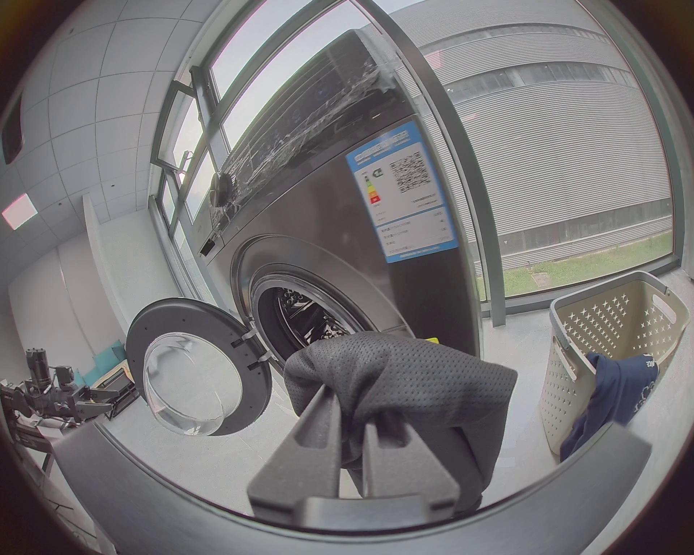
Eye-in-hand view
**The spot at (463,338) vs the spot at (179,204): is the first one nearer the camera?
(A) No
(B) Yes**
(B) Yes

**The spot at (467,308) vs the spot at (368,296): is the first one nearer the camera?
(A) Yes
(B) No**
(A) Yes

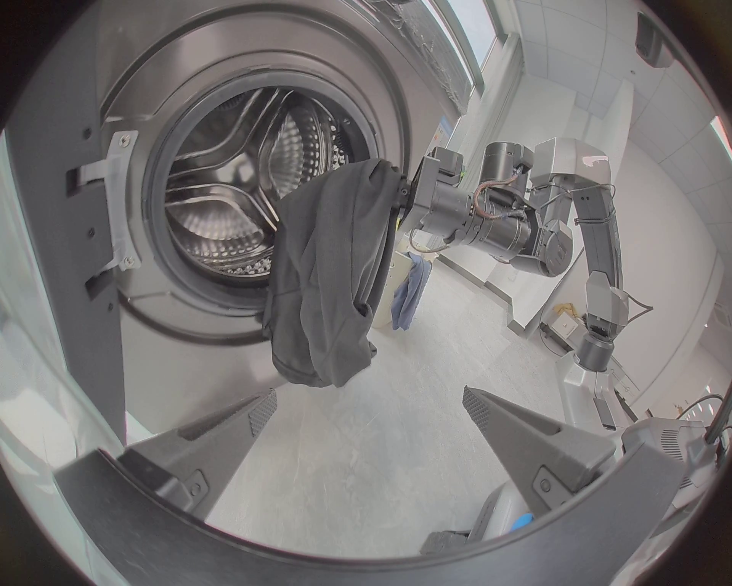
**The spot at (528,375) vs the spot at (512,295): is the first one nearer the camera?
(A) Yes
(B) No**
(A) Yes

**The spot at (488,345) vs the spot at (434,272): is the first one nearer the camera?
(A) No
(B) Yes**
(B) Yes

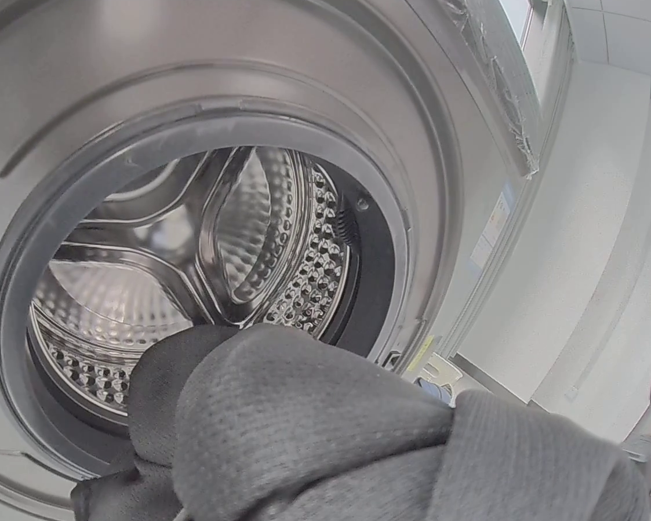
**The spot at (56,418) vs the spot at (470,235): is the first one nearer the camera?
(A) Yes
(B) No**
(A) Yes

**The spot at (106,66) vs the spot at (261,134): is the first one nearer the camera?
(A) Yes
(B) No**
(A) Yes

